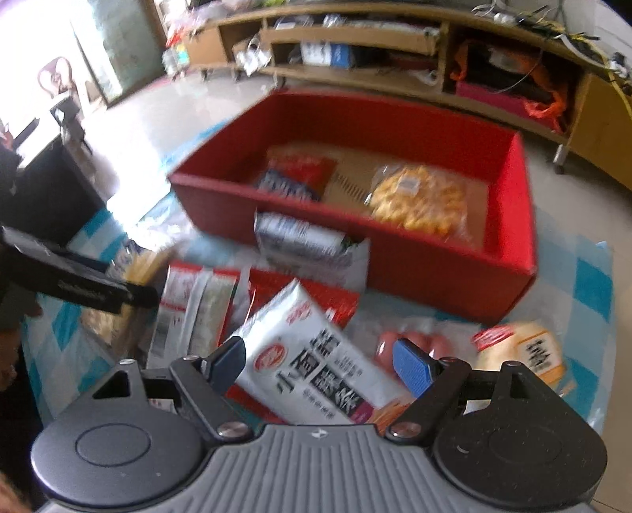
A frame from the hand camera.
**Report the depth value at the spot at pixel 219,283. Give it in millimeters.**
199 millimeters, roughly.

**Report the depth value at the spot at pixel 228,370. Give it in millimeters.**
107 millimeters, roughly.

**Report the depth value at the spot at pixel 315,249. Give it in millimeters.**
173 millimeters, roughly.

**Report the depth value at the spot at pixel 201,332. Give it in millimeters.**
186 millimeters, roughly.

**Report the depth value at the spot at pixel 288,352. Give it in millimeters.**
158 millimeters, roughly.

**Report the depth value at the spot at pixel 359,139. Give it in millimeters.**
302 millimeters, roughly.

